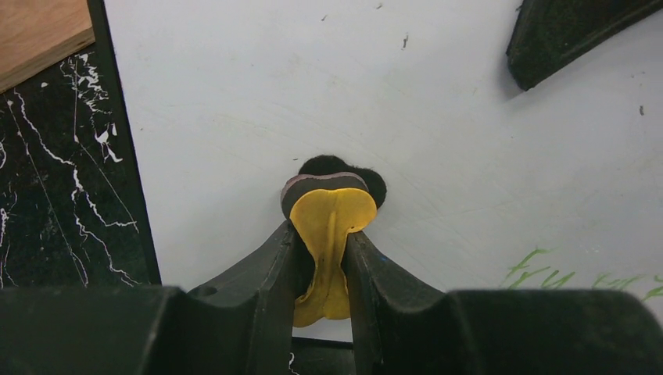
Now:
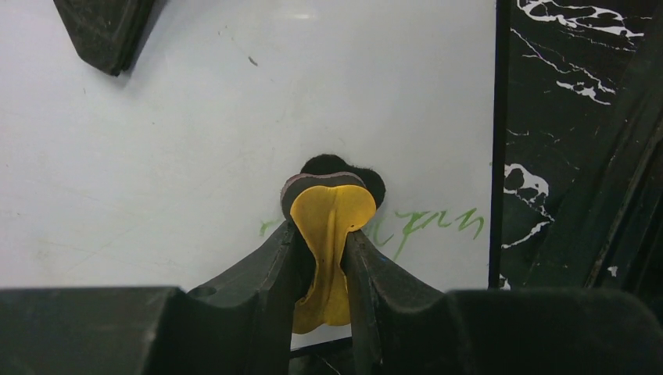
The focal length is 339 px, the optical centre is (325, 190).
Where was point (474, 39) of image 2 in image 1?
out of view
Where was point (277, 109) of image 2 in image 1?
[585, 149]
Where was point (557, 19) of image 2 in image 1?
out of view
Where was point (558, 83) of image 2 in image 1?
out of view
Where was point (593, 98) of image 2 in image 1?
out of view
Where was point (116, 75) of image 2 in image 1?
moved
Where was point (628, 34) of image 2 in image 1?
out of view
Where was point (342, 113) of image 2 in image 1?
[635, 173]
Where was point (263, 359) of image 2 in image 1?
on the gripper
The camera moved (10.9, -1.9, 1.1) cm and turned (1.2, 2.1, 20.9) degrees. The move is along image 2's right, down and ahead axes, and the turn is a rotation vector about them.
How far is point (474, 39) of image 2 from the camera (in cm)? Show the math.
Same point in image 1: out of view, so can't triangulate
Depth ≈ 13.4 cm
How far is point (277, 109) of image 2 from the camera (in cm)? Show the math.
Same point in image 1: (585, 149)
Lens distortion: small
Without the rotation = (585, 149) rotated by (-1.2, -2.1, -20.9) degrees = (536, 72)
Parallax in x = 536 - 277 = 259 px
Pixels from centre = 536 - 325 = 211 px
Depth = (focal length · move right - pixels from centre · move ahead) / parallax = (339 · 10.9 - 211 · 1.1) / 259 = (3695.1 - 232.1) / 259 = 3463 / 259 = 13.4 cm
